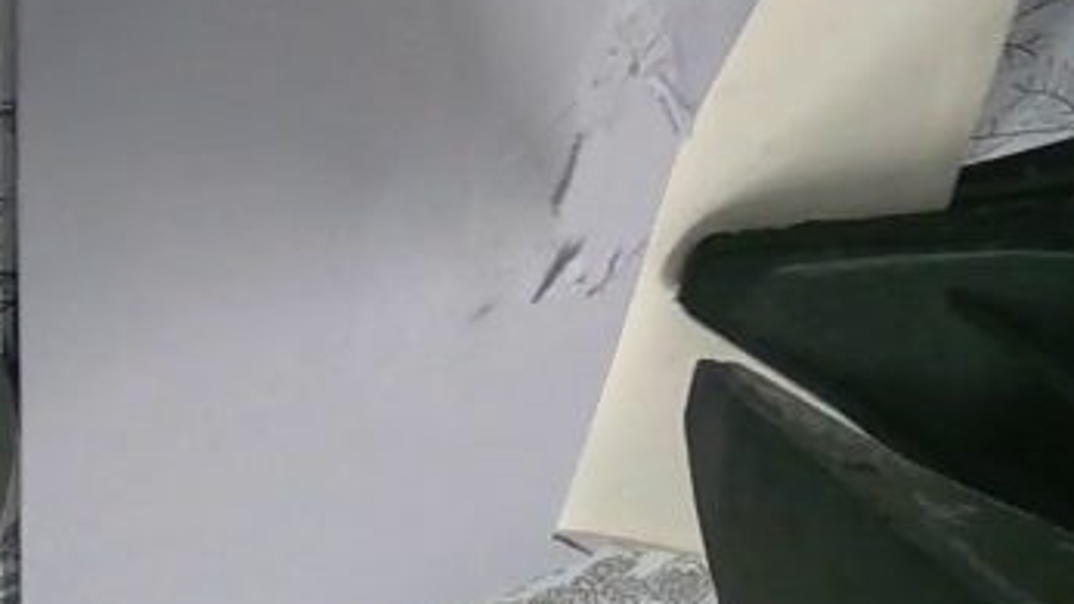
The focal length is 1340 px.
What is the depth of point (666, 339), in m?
0.209
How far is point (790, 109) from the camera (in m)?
0.176
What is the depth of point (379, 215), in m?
0.166
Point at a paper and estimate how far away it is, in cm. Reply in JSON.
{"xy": [837, 119], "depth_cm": 17.6}
